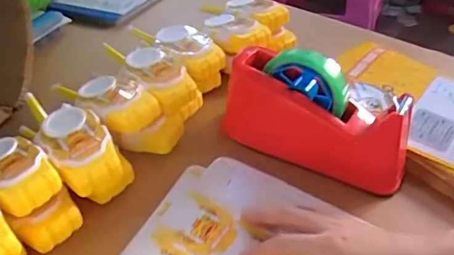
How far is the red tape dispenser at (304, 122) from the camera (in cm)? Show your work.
Edge pixels: (228, 89), (407, 150)
True size ≈ 20.4 cm
Apparent size = √((407 − 228)² + (150 − 89)²) = 189 px
Focal length ≈ 460 px
Depth = focal length × true size ÷ apparent size = 460 × 20.4 ÷ 189 = 49.7 cm
